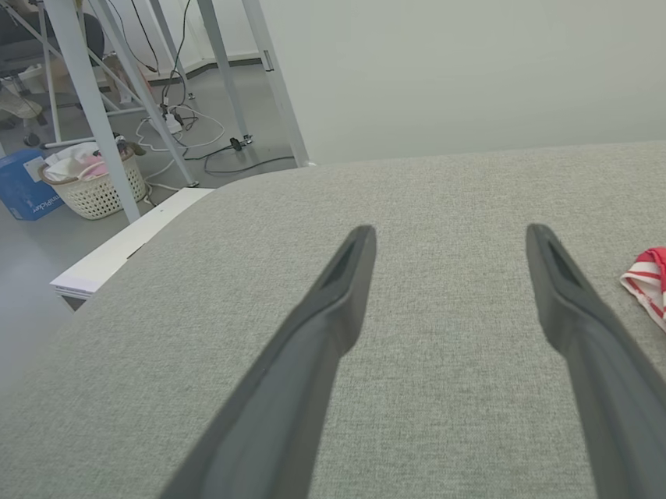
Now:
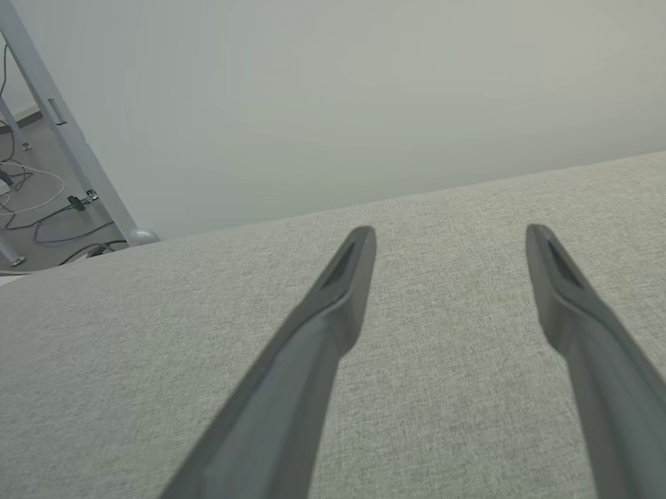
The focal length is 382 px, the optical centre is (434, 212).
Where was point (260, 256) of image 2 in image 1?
[436, 174]
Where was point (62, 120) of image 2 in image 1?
[271, 67]
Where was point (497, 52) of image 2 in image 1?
[635, 31]
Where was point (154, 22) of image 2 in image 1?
out of view
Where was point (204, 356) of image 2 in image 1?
[413, 224]
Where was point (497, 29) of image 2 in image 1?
[640, 9]
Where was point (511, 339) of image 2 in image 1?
[638, 239]
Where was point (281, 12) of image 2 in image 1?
out of view
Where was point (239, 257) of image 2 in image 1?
[420, 173]
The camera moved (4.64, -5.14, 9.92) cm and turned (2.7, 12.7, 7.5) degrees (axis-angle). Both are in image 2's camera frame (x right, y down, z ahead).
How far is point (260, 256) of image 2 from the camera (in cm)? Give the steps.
Match in image 1: (436, 174)
Lens distortion: small
Without the rotation = (436, 174) rotated by (-2.7, -12.7, -7.5) degrees = (346, 197)
Parallax in x = 346 - 260 = 86 px
Pixels from centre = 346 - 434 = -88 px
Depth = (focal length * move right - pixels from centre * move ahead) / parallax = (382 * 4.64 - (-88) * 9.92) / 86 = (1772.48 - (-872.96)) / 86 = 2645.44 / 86 = 30.8 cm
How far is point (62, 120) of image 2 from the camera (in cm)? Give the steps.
Match in image 1: (271, 67)
Lens distortion: too large to triangulate
Depth: about 48.8 cm
